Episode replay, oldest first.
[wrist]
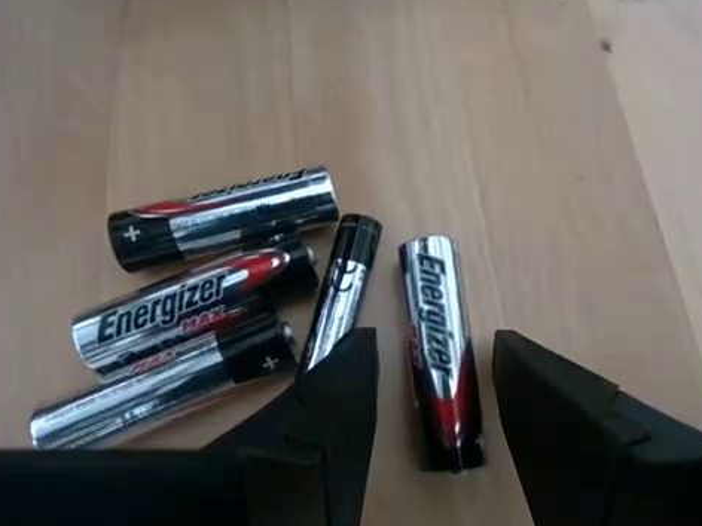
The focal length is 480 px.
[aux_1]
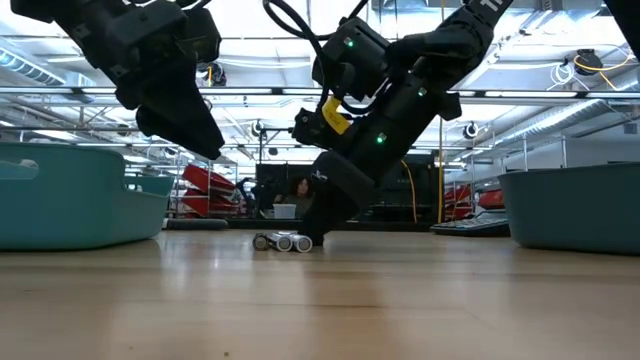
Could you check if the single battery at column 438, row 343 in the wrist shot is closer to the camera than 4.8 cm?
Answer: No.
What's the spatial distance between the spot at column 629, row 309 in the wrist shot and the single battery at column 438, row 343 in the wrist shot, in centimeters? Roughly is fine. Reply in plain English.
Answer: roughly 5 cm
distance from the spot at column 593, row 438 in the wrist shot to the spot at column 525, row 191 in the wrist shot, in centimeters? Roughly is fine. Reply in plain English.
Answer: That's roughly 8 cm.
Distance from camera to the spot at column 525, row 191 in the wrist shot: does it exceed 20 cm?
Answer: No.
